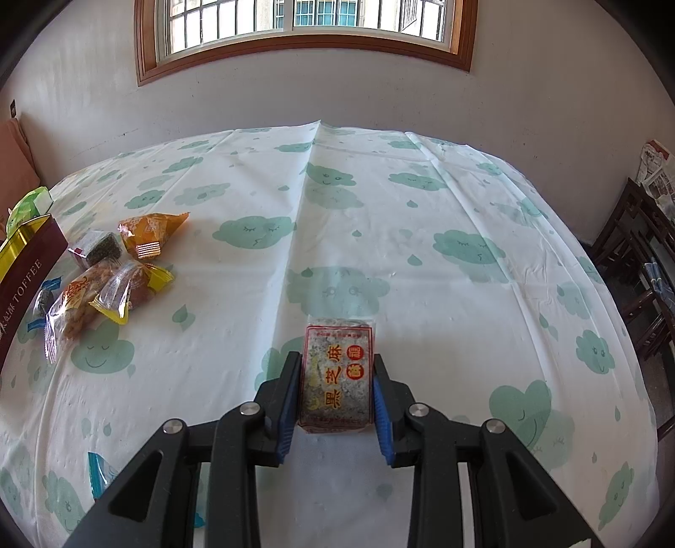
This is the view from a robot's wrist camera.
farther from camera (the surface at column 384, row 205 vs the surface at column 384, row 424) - the surface at column 384, row 205
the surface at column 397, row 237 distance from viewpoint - 0.202m
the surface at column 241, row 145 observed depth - 0.352m
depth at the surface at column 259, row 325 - 0.144m
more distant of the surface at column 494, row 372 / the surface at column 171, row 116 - the surface at column 171, row 116
